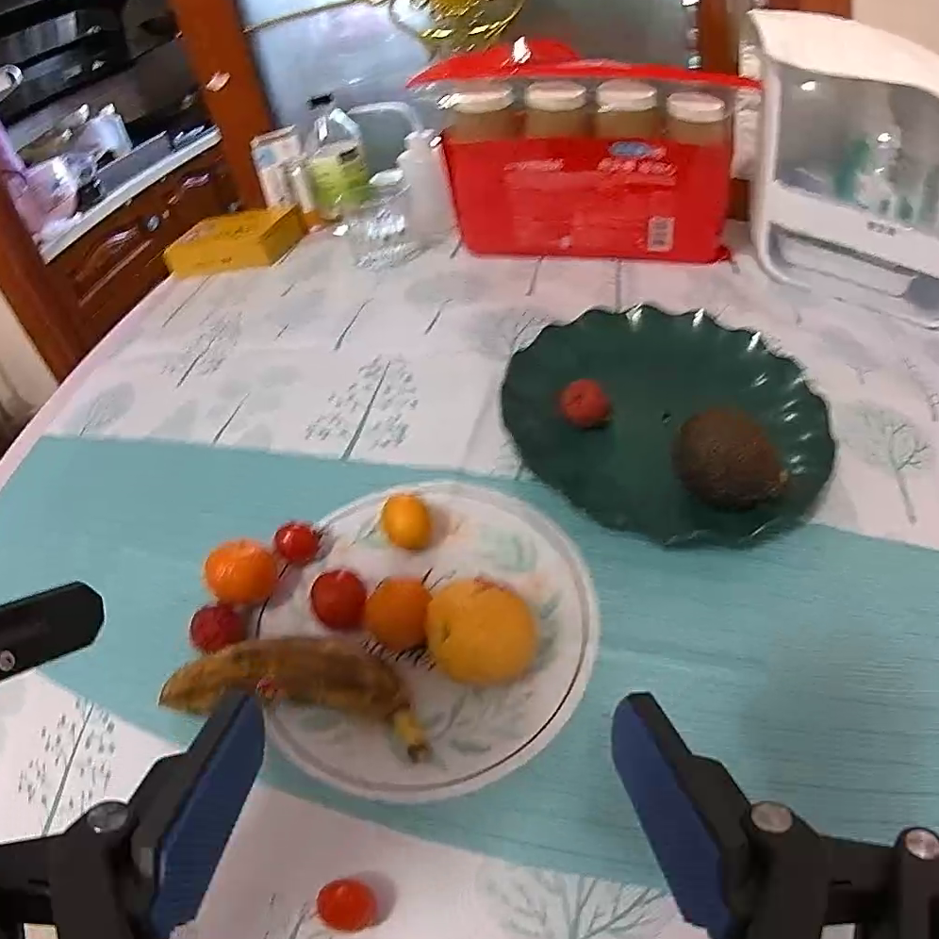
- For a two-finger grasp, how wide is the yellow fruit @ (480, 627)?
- 2.1 inches
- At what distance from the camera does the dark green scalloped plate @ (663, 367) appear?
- 16.2 inches
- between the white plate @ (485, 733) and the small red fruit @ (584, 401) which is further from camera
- the small red fruit
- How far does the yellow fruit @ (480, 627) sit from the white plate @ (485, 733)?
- 2.4 inches
